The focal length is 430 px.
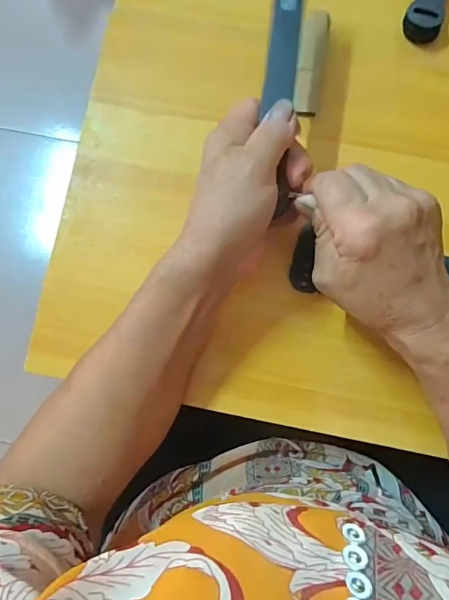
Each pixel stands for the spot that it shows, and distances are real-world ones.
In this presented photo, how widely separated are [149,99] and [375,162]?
182mm

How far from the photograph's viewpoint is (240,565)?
0.640 feet

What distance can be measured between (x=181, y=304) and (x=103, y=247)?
0.365 ft

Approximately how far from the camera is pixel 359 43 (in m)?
0.34

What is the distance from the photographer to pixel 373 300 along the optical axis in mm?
240

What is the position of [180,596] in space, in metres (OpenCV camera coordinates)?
(-0.018, 0.124, 0.179)

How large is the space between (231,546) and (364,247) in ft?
0.53

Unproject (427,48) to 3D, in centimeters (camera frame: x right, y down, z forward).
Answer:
(16.2, -20.1, 34.3)

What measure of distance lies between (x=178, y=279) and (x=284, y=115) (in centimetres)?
11.6

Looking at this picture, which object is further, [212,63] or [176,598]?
[212,63]

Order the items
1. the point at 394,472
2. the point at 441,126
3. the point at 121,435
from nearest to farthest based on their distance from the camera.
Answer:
1. the point at 121,435
2. the point at 441,126
3. the point at 394,472

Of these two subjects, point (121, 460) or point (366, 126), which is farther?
point (366, 126)

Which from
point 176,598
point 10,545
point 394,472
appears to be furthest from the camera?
point 394,472

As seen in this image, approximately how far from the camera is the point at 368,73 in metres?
0.34

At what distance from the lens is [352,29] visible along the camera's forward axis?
1.113 ft

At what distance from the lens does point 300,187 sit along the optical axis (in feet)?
0.86

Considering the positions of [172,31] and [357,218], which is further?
[172,31]

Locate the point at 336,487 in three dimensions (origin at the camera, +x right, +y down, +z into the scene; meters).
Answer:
(0.081, 0.136, 0.309)

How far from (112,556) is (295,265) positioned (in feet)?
0.71

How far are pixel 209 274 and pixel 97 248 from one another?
0.12m

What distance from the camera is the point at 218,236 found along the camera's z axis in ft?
0.78

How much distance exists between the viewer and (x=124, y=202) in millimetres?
334

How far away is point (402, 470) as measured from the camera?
1.192 feet
